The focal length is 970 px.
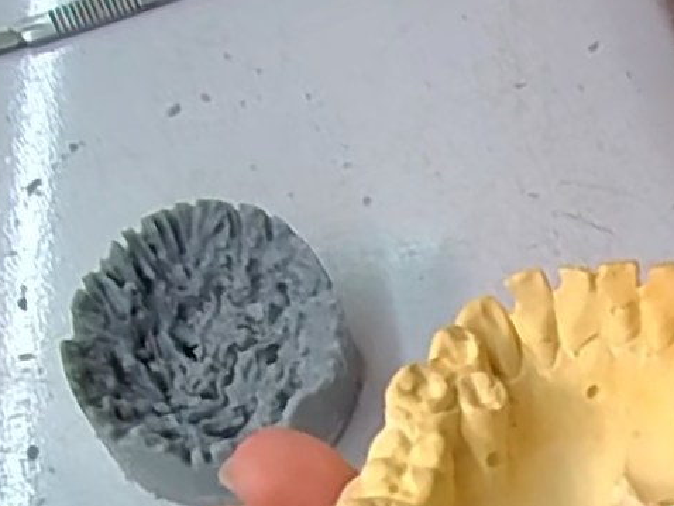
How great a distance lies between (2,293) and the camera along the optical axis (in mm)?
215

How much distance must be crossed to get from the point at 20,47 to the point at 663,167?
0.538 feet

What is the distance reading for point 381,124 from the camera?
23.4 centimetres

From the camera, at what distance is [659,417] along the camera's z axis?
108mm

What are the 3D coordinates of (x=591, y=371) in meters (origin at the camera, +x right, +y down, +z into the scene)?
(0.029, 0.013, 0.112)

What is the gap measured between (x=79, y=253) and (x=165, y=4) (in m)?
0.08

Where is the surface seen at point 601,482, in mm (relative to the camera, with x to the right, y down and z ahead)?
(29, 25, 108)

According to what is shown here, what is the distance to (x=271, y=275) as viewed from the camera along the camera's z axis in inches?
7.68

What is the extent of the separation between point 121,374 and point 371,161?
8.0 centimetres

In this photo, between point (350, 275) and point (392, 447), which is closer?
point (392, 447)

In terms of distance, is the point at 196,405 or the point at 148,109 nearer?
the point at 196,405

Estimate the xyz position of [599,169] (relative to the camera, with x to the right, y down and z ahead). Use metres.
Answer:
(0.060, -0.019, 0.223)

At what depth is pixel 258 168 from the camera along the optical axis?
22.8cm

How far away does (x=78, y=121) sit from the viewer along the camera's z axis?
0.24 m

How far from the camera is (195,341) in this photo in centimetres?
19.5

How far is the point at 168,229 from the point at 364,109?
68 mm

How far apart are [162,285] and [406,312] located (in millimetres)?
51

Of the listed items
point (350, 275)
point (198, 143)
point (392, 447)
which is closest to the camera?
point (392, 447)

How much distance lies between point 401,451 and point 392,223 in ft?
0.40

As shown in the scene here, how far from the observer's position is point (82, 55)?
0.25m

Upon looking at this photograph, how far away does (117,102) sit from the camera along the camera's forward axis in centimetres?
24.1

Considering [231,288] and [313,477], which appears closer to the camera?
[313,477]

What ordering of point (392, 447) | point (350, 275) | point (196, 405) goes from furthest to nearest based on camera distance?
point (350, 275)
point (196, 405)
point (392, 447)
